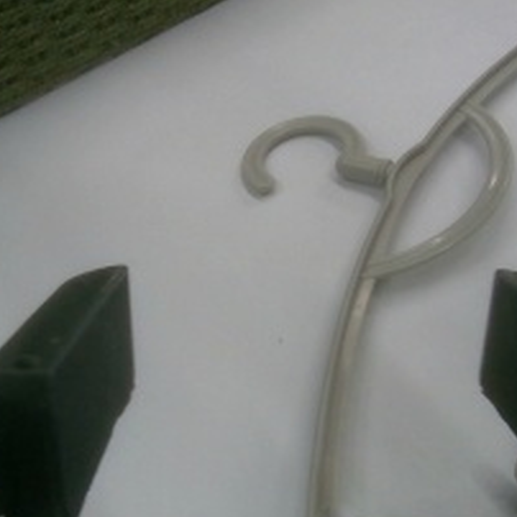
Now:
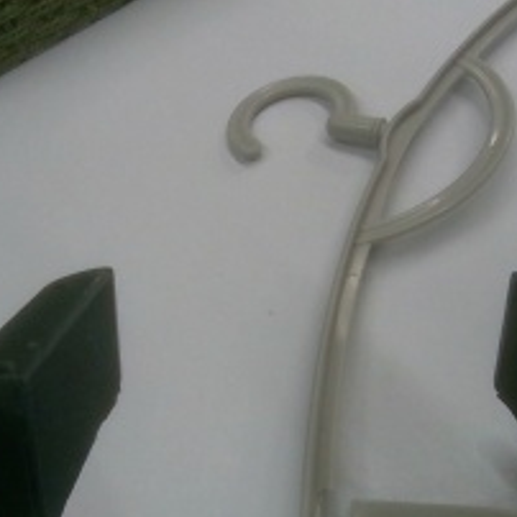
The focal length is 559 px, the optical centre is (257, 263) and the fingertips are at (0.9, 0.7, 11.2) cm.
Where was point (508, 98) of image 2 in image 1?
[506, 144]
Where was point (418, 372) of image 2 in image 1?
[418, 401]
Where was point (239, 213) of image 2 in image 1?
[251, 245]
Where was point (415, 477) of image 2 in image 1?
[413, 500]
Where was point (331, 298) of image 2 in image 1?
[337, 328]
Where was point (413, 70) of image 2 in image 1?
[419, 114]
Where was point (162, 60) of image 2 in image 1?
[181, 95]
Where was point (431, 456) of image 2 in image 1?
[428, 481]
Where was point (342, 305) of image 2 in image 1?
[347, 336]
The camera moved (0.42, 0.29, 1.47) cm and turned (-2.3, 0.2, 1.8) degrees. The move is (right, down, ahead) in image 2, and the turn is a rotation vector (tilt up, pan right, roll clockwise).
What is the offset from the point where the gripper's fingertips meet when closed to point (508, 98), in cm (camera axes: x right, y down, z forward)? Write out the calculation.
In image 1: (506, 144)
Lens distortion: small
Corrected for the turn = (506, 144) rotated by (2.3, -0.2, -1.8) degrees = (502, 113)
Shift in y = 113 - 98 = 15 px
Pixels from centre = 113 - 263 = -150 px
Depth = (focal length * move down - pixels from centre * move ahead) / shift = (559 * 0.29 - (-150) * 1.47) / 15 = (162.11 - (-220.5)) / 15 = 382.61 / 15 = 25.5 cm
Right of the camera = (x - centre x) * depth / focal length = (508 - 257) * 25.5 / 559 = 11.4 cm
Down from the camera = (y - centre y) * depth / focal length = (98 - 263) * 25.5 / 559 = -7.5 cm
Offset = (right, down, depth) - fingertips = (11.4, -7.5, 25.5) - (0.9, 0.7, 11.2) = (10.5, -8.2, 14.3) cm
Would the fingertips close on that exact spot? no
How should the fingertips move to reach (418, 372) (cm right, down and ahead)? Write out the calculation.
In image 1: (418, 401)
Lens distortion: small
Corrected for the turn = (418, 401) rotated by (2.3, -0.2, -1.8) degrees = (418, 372)
Shift in x = 418 - 418 = 0 px, too small to triangulate
Depth: about 19.2 cm
Right of the camera = (x - centre x) * depth / focal length = (418 - 257) * 19.2 / 559 = 5.5 cm
Down from the camera = (y - centre y) * depth / focal length = (372 - 263) * 19.2 / 559 = 3.7 cm
Offset = (right, down, depth) - fingertips = (5.5, 3.7, 19.2) - (0.9, 0.7, 11.2) = (4.6, 3.0, 8.0) cm
Would the fingertips close on that exact spot? no
